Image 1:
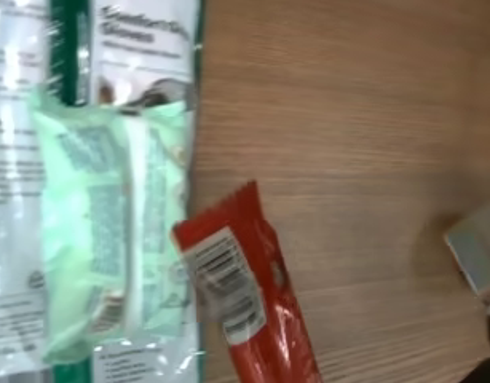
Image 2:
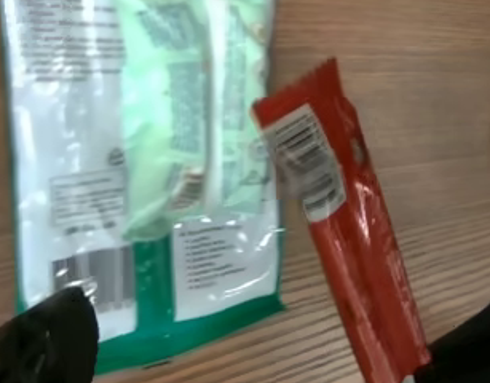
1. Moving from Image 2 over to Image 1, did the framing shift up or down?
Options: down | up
up
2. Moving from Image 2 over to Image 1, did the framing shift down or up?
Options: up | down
up
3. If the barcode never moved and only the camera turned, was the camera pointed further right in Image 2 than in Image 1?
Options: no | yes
no
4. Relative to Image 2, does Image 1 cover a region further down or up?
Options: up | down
up
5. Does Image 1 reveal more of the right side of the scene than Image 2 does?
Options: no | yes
yes
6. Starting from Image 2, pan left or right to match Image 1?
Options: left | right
right
